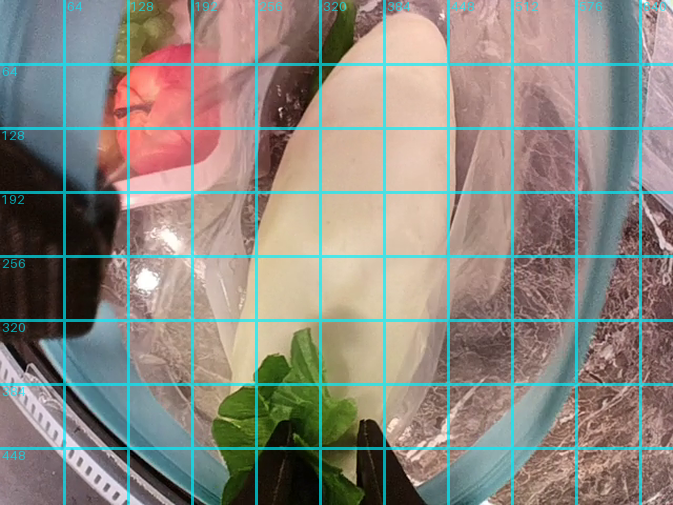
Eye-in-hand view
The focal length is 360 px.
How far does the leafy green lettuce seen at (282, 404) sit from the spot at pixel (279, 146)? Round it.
6 inches.

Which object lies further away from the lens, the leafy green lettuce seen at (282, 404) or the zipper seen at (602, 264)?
The zipper.

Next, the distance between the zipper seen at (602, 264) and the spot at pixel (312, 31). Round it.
9 inches.

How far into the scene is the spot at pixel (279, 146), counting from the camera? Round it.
7 inches.

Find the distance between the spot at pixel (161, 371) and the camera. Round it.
8 inches.

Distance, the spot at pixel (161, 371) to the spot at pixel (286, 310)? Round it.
6 inches.

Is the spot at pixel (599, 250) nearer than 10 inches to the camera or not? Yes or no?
Yes.

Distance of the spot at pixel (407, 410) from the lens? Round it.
8 inches.

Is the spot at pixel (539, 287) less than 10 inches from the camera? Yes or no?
Yes.

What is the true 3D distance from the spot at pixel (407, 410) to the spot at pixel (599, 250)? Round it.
6 inches.

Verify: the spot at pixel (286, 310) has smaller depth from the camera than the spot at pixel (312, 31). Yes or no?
Yes.

